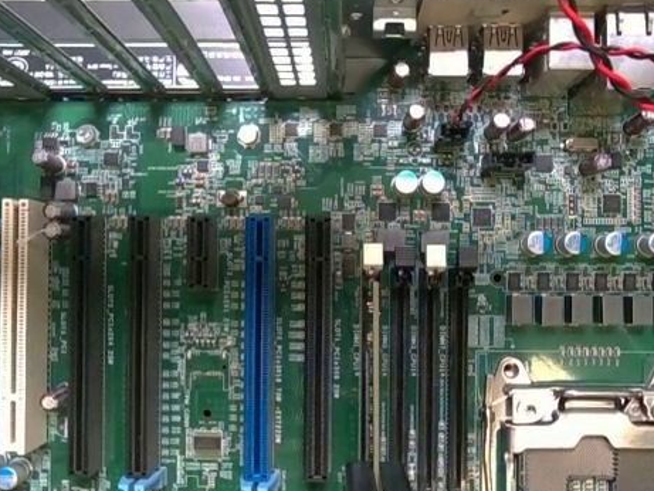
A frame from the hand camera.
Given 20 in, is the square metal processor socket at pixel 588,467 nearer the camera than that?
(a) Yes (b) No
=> (a)
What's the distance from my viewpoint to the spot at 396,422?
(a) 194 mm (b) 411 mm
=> (a)
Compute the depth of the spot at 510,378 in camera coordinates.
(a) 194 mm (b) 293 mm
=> (a)
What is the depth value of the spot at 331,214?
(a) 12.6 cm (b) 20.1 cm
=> (b)
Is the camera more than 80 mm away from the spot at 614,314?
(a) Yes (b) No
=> (a)
